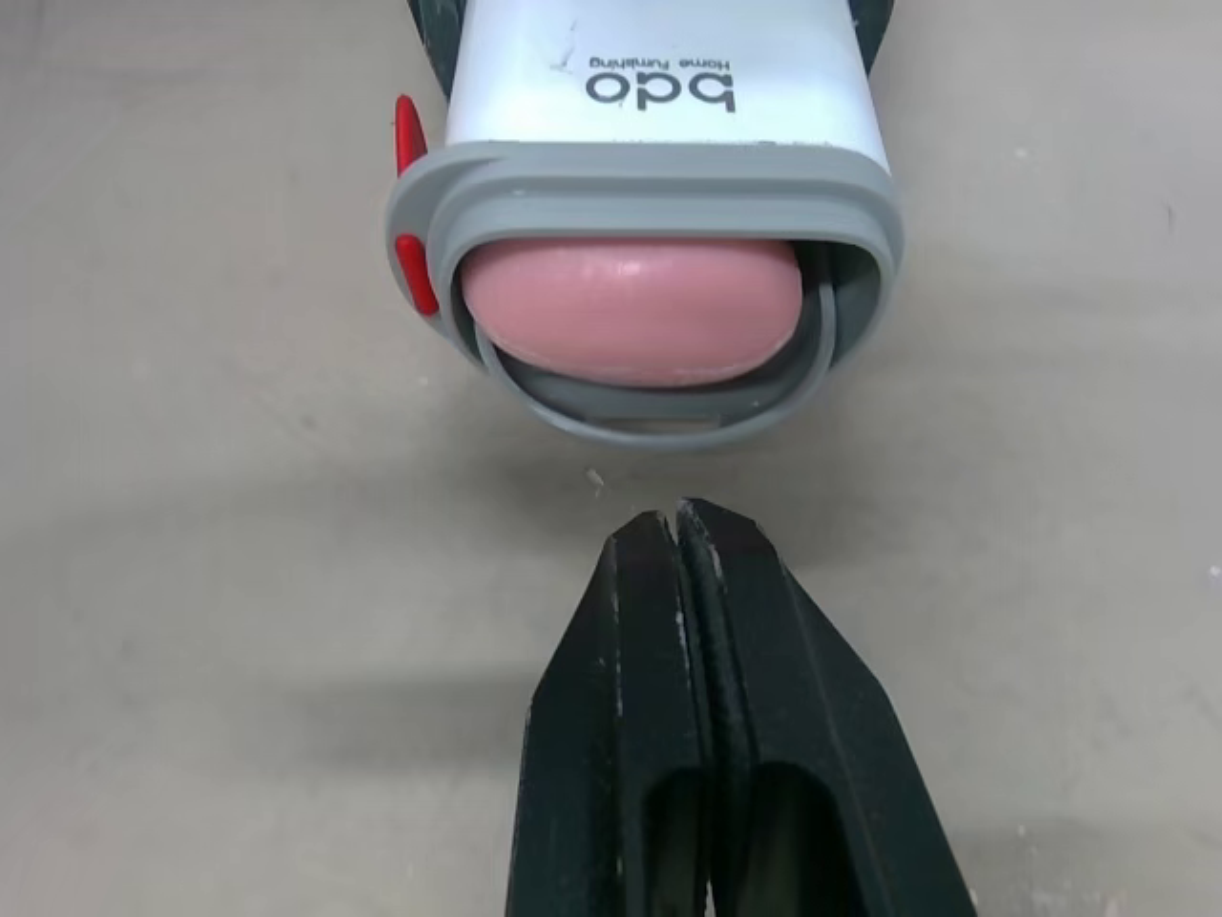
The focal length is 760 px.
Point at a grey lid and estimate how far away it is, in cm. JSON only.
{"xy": [825, 199], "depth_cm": 9.5}
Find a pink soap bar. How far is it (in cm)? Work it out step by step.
Pixel: (673, 314)
Endpoints: (472, 313), (799, 313)
Span in the image = 799 - 472 = 327 px
True span ≈ 4.3 cm
Distance = focal length * true span / span in the image = 760 * 4.3 / 327 = 10.0 cm
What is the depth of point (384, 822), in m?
0.122
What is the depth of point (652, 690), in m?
0.062
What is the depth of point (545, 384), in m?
0.107
